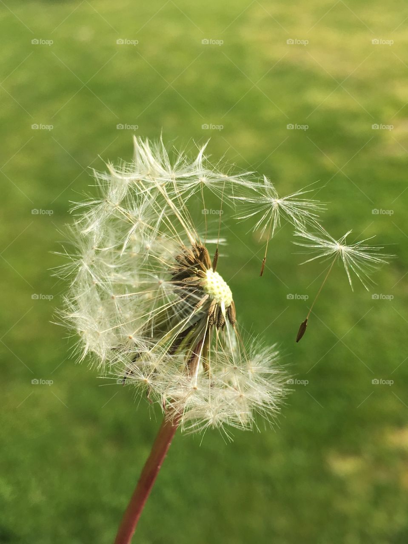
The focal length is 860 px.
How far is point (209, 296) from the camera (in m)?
0.11
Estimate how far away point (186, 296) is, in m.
0.12
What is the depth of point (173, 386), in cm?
11.8
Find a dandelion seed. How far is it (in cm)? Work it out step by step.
Pixel: (343, 253)
Edge pixels: (303, 264), (382, 247)
Span in pixels = sqrt((382 - 303)^2 + (264 - 247)^2) = 81 px
Actual span: about 1.2 cm
Distance from the camera = focal length * actual span / span in pixels = 860 * 1.2 / 81 = 12.7 cm
